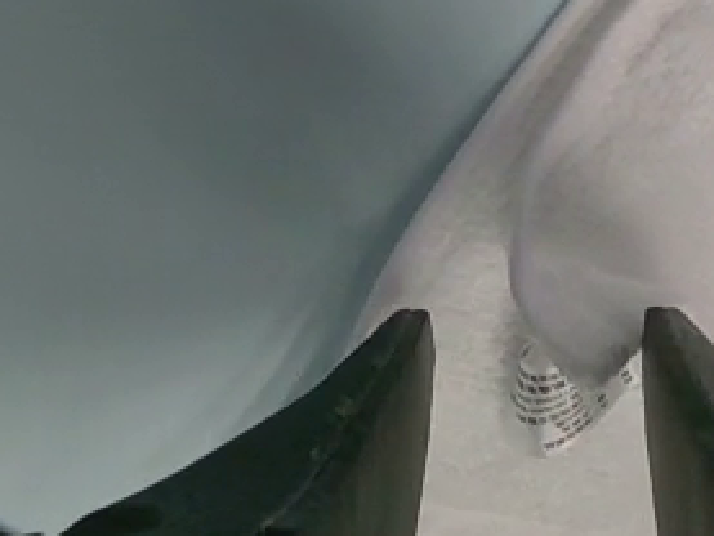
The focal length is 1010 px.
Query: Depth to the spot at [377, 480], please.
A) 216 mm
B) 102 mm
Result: B) 102 mm
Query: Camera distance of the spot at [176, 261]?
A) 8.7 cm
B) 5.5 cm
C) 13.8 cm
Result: C) 13.8 cm
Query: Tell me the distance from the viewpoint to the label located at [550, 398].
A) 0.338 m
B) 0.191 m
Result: B) 0.191 m
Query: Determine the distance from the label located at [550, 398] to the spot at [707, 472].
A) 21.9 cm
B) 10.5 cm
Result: B) 10.5 cm
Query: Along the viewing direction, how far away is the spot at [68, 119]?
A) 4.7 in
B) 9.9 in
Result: A) 4.7 in
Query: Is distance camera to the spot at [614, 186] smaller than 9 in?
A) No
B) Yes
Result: B) Yes
